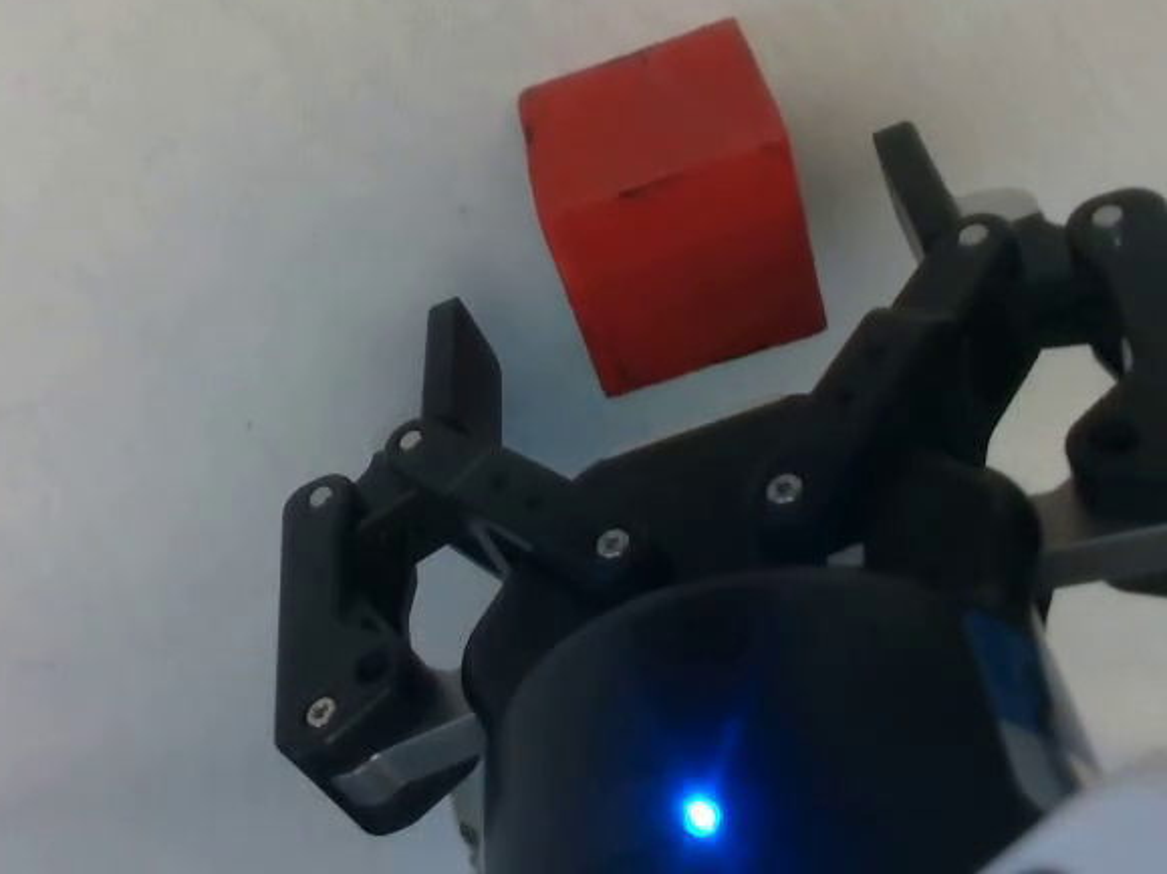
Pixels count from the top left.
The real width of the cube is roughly 0.048 meters.
